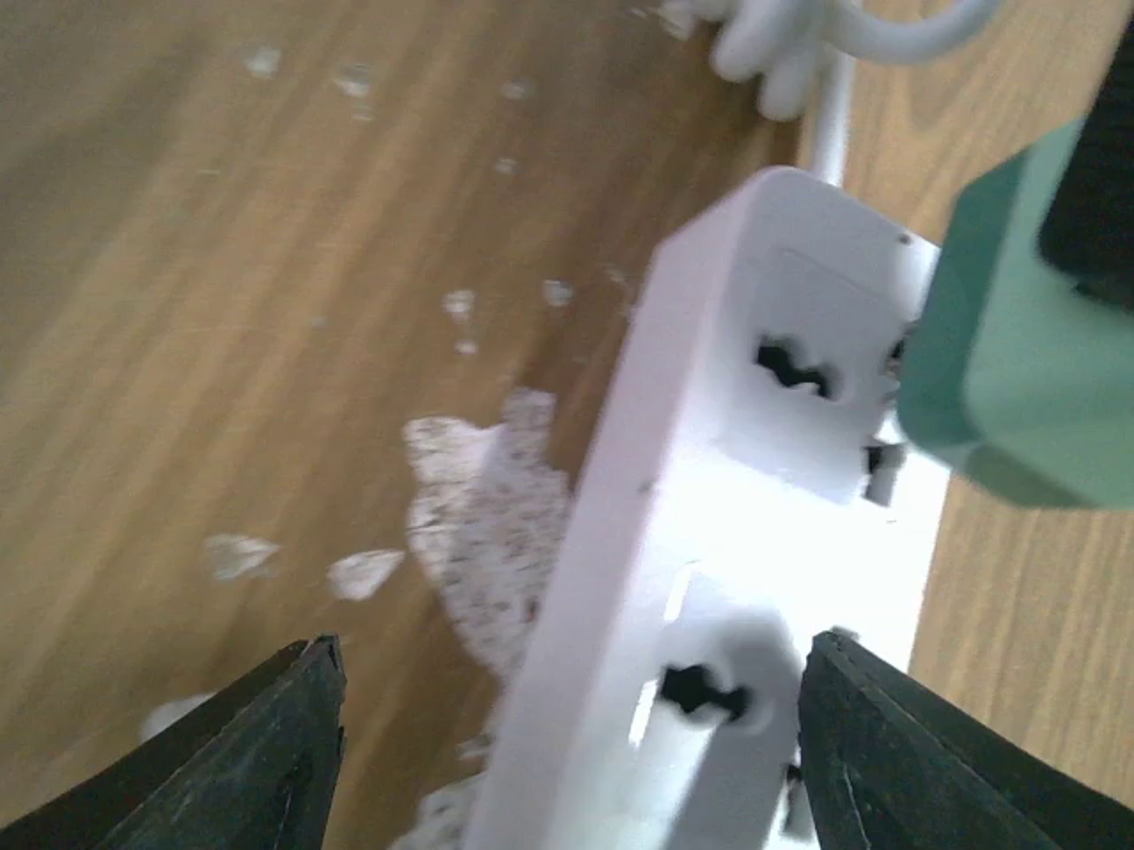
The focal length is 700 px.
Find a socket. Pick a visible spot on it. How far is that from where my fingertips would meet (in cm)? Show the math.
Where the fingertips would meet: at (569, 681), depth ≈ 9.5 cm
Socket: at (727, 539), depth ≈ 9.7 cm
Forward = object depth − fingertip depth = 9.7 − 9.5 = 0.2 cm
Right of the fingertips ≈ 2.2 cm
Down from the fingertips ≈ -1.9 cm
Total distance = √(forward² + right² + down²) = √(0.2² + 2.2² + (-1.9)²) = 2.9 cm
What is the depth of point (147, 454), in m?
0.10
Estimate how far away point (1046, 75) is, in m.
0.17
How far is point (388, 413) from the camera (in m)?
0.11
